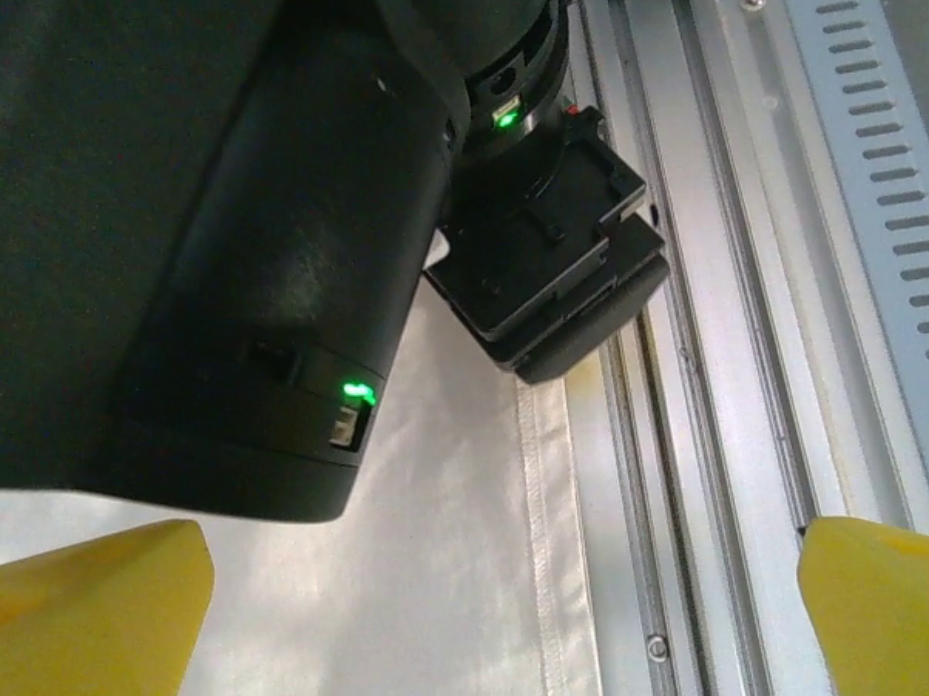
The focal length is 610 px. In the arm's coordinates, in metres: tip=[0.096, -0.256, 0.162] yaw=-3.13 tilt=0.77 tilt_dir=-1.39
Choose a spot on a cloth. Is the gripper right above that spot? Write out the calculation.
Cloth: pixel (443, 587)
Where the gripper would land: (568, 528)
Gap right in the image ~ -0.049 m
Gap up in the image ~ -0.021 m
Image right, in the arm's axes = (cos(yaw), sin(yaw)) = (cos(-3.13), sin(-3.13)) = (-1.000, -0.012)
Image up, in the arm's axes = (-sin(yaw), cos(yaw)) = (0.012, -1.000)
Move = gap right * image right + gap up * image up = -0.049 * (-1.000, -0.012) + (-0.021) * (0.012, -1.000) = (0.049, 0.022) m
New position = tip + move = (0.096, -0.256) + (0.049, 0.022) = (0.145, -0.234) m
Length of the move = sqrt(0.049**2 + 0.022**2) = 0.054 m
Lined up (within 0.02 m)? 0.054 >= 0.02, so no
